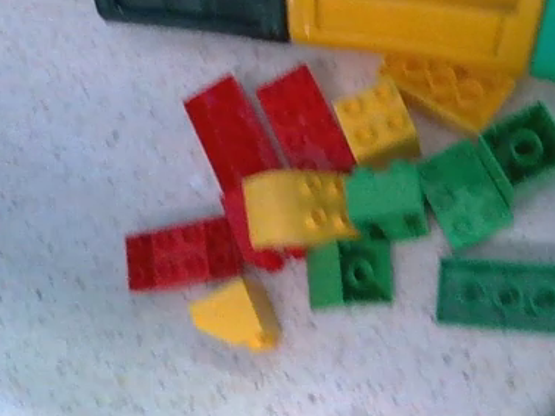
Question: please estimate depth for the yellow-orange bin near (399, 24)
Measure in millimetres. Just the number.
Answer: 278

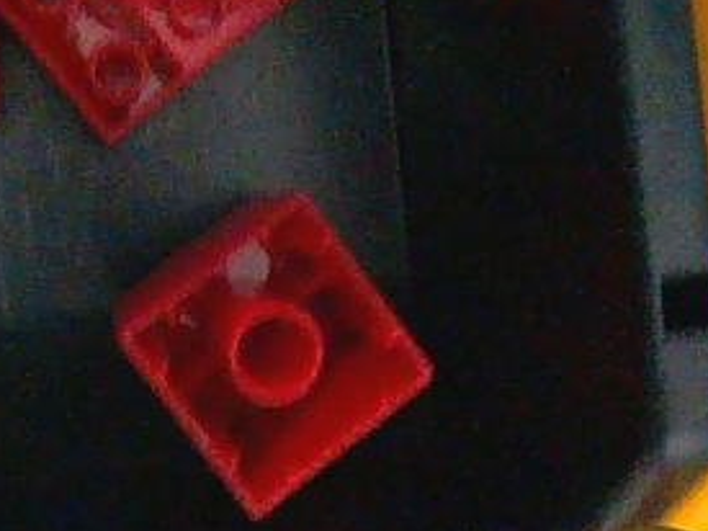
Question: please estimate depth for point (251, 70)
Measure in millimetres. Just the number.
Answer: 175

